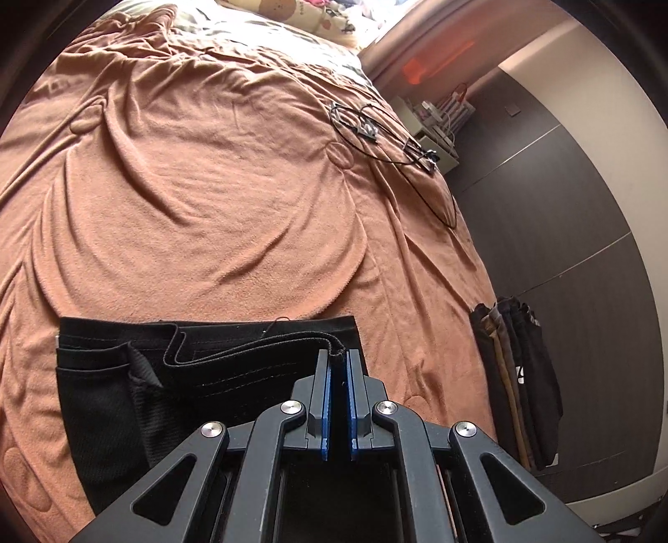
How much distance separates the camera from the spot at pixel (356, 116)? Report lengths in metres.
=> Its depth is about 0.423 m.
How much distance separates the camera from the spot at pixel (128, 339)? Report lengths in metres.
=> Its depth is about 0.120 m.
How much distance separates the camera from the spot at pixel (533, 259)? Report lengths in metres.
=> Its depth is about 1.047 m.
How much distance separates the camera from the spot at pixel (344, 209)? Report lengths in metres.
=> Its depth is about 0.332 m.
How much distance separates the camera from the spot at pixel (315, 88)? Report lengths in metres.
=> Its depth is about 0.417 m.
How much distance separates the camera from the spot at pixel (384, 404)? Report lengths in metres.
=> Its depth is about 0.081 m.
